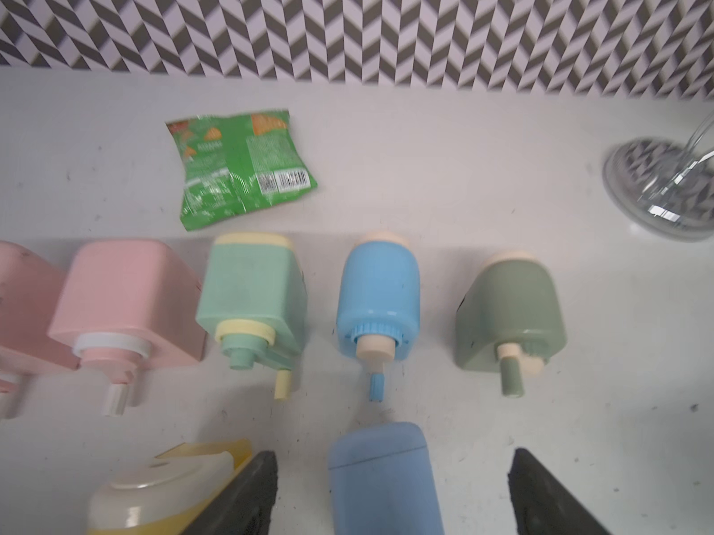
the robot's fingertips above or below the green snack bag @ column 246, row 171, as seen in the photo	below
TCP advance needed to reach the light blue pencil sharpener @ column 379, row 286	4.2 inches
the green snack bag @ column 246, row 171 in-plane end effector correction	left by 4.9 inches, up by 2.0 inches
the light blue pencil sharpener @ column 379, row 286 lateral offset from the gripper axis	right by 0.1 inches
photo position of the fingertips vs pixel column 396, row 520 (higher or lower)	higher
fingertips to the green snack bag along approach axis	9.5 inches
